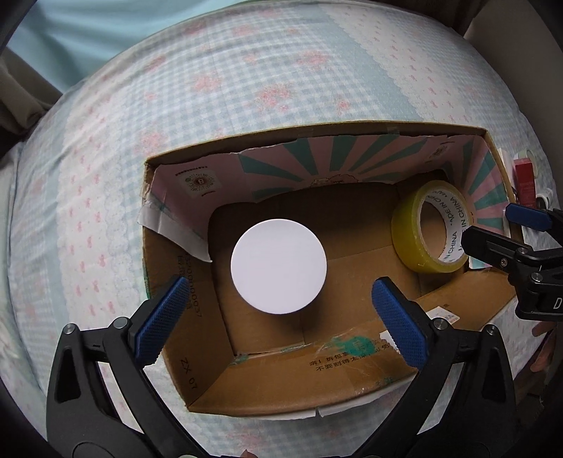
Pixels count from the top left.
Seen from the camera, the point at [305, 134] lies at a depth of 13.5cm.
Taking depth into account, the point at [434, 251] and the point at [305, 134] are 20.0cm apart.
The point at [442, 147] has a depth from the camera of 16.1cm.
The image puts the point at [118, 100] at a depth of 26.4cm.
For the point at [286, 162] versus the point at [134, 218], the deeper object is the point at [134, 218].
